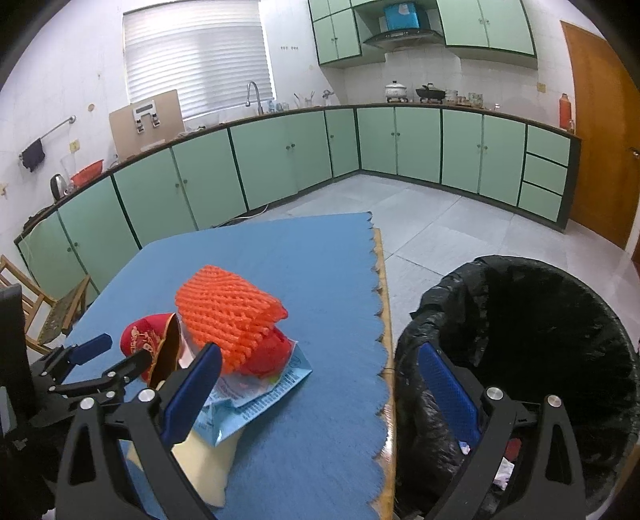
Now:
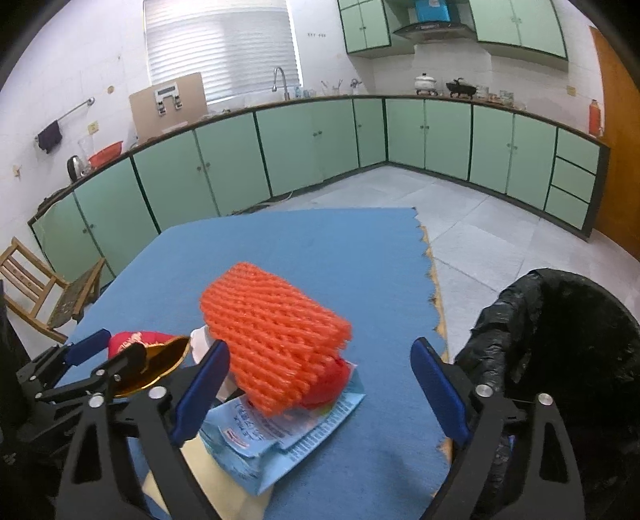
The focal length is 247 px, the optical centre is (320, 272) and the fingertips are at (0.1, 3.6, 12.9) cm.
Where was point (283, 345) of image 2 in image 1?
[230, 318]
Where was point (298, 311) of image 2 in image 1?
[242, 294]
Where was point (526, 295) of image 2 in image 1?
[466, 280]
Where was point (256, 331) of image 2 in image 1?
[213, 312]
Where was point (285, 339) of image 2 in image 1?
[232, 314]
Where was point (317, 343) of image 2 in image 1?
[254, 315]
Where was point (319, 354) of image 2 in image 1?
[258, 326]
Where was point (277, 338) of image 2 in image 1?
[227, 314]
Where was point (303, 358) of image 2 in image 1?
[245, 328]
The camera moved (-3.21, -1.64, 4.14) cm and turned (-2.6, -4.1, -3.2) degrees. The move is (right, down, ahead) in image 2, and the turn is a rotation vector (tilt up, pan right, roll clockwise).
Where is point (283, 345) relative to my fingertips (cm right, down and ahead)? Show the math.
In image 1: (230, 318)
Lens distortion: small
Corrected for the turn = (230, 318) rotated by (2.6, 4.1, 3.2) degrees = (248, 301)
Shift in y = 301 - 345 = -44 px
Pixels from centre = 301 - 272 = 29 px
Depth = (focal length * move down - pixels from centre * move ahead) / shift = (247 * (-1.64) - 29 * 4.14) / (-44) = (-405.08 - 120.06) / (-44) = -525.14 / (-44) = 11.9 cm
Right of the camera ~ -1.9 cm
Down from the camera ~ 3.7 cm
Offset = (right, down, depth) - fingertips = (-1.9, 3.7, 11.9) - (0.1, 3.6, 12.9) = (-2.0, 0.1, -1.0) cm
Between the fingers? yes
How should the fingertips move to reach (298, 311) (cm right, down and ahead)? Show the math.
In image 1: (242, 294)
Lens distortion: too large to triangulate
Depth ~ 13.7 cm
Right of the camera = (x - centre x) * depth / focal length = (298 - 320) * 13.7 / 247 = -1.2 cm
Down from the camera = (y - centre y) * depth / focal length = (311 - 272) * 13.7 / 247 = 2.2 cm
Offset = (right, down, depth) - fingertips = (-1.2, 2.2, 13.7) - (0.1, 3.6, 12.9) = (-1.3, -1.4, 0.8) cm
Between the fingers? maybe
